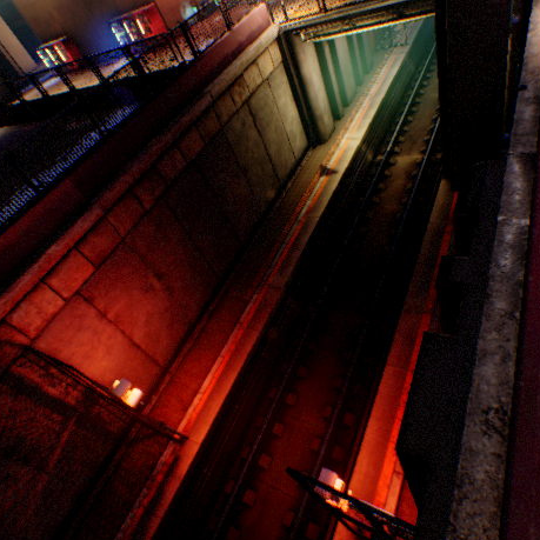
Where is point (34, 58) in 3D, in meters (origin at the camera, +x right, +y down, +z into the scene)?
(-27.71, -25.01, 43.42)

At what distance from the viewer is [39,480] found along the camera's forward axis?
1033 centimetres

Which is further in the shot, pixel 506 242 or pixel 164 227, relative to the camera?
pixel 164 227

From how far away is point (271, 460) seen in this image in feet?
38.6

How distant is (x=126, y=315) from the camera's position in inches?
470

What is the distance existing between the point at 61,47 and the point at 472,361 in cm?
3187

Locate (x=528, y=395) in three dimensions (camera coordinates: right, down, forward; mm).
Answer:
(2099, 1014, 3090)

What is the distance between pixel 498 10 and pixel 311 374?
476 inches

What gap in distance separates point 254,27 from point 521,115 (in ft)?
41.9

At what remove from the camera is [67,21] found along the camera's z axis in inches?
954

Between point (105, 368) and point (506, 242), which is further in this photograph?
point (105, 368)

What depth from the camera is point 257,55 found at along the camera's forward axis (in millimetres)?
15302

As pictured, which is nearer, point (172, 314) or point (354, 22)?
point (172, 314)

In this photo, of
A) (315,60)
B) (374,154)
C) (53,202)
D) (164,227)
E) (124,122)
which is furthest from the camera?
(374,154)

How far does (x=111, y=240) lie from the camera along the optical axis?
1106cm

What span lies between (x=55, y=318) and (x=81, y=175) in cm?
390

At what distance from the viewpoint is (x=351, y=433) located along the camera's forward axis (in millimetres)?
11440

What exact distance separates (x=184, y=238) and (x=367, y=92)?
16105 millimetres

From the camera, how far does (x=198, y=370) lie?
1343cm

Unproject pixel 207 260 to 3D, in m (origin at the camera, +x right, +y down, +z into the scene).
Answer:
(-2.43, -0.40, 14.72)

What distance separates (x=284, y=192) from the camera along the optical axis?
18531 millimetres

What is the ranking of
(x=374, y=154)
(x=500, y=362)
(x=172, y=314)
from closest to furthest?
(x=500, y=362)
(x=172, y=314)
(x=374, y=154)

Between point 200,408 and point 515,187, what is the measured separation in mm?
10660
